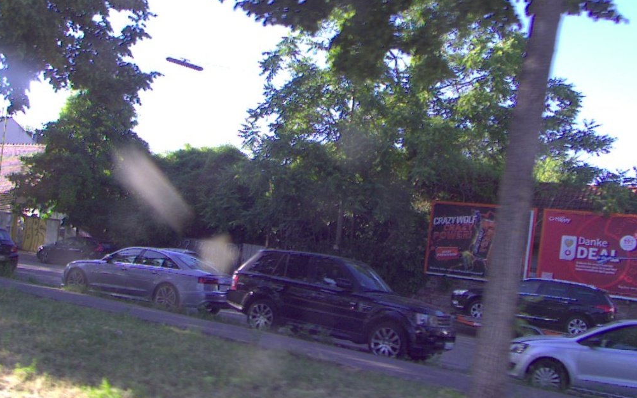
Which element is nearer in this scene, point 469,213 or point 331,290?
point 331,290

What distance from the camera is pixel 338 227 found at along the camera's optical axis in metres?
25.8

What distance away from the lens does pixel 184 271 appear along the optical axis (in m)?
14.2

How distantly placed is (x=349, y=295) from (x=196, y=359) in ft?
15.8

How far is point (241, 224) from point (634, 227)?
50.3 ft

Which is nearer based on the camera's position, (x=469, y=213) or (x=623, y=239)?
(x=623, y=239)

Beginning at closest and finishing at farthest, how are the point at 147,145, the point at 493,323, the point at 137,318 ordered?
the point at 493,323 < the point at 137,318 < the point at 147,145

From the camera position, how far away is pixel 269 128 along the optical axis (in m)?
24.3

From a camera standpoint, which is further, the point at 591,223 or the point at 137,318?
the point at 591,223

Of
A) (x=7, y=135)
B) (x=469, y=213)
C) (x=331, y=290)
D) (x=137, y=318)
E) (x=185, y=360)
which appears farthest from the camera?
(x=7, y=135)

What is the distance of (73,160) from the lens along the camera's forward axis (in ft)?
103

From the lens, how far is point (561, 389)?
957 cm

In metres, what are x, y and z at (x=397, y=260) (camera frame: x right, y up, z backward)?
(2.99, -2.28, -23.81)

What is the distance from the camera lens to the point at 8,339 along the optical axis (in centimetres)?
695

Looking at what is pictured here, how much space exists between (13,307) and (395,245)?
1654 centimetres

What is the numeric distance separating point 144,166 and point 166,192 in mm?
3722

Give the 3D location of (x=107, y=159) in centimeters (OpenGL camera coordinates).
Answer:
(-1084, 192, -3209)

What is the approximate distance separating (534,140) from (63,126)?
102 feet

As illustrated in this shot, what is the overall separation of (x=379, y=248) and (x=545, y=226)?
6.07 m

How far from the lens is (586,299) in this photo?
18236 mm

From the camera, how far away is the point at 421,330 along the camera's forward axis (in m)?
11.0

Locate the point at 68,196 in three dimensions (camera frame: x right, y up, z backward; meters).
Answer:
(-11.97, 0.14, -29.66)

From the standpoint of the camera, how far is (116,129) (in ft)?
107
